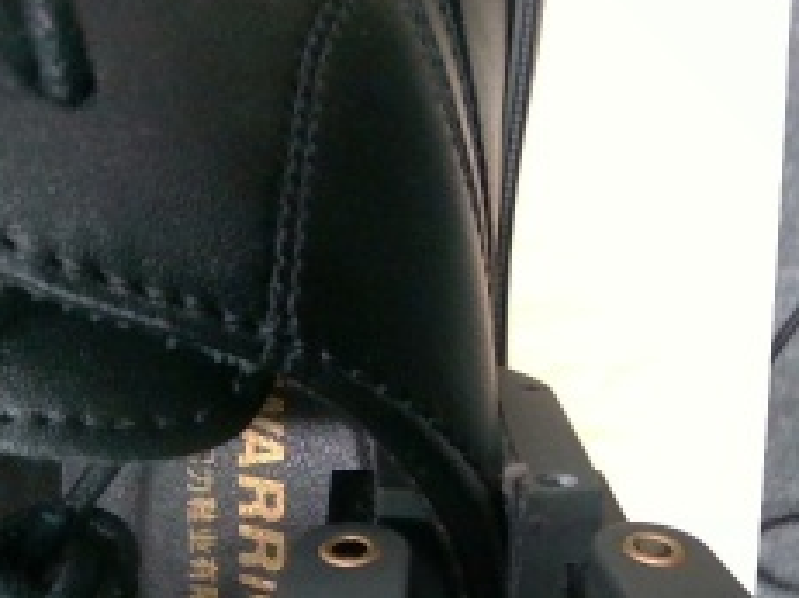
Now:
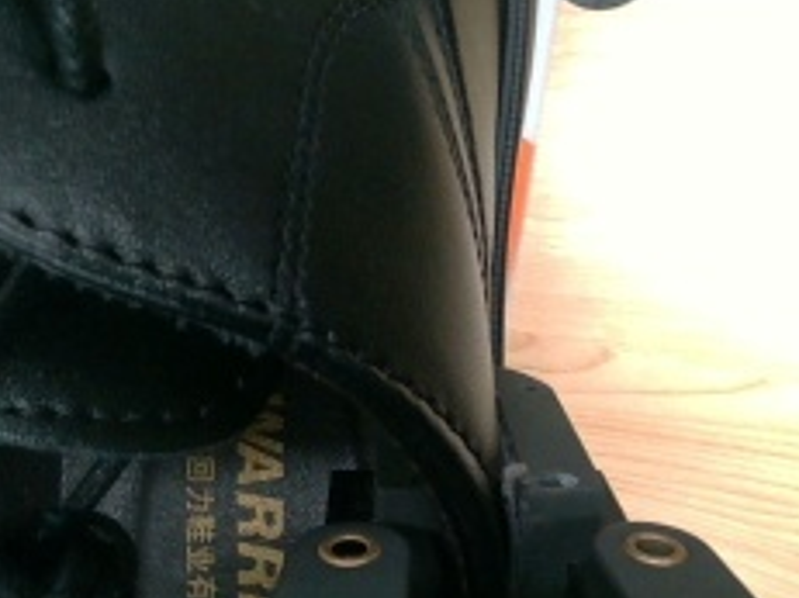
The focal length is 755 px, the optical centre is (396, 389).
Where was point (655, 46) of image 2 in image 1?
out of view
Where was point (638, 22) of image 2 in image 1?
out of view
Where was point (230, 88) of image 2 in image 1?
moved
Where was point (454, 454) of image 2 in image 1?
on the gripper
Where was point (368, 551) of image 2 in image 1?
on the gripper
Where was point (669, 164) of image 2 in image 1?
out of view
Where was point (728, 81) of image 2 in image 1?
out of view
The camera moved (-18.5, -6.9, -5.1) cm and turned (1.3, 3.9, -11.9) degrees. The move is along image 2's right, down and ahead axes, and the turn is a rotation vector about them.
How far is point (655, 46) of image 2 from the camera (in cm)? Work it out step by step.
Match in image 1: out of view, so can't triangulate
Depth by eye: about 30.0 cm
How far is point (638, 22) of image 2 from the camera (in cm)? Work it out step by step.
Match in image 1: out of view, so can't triangulate
Depth by eye: about 30.0 cm
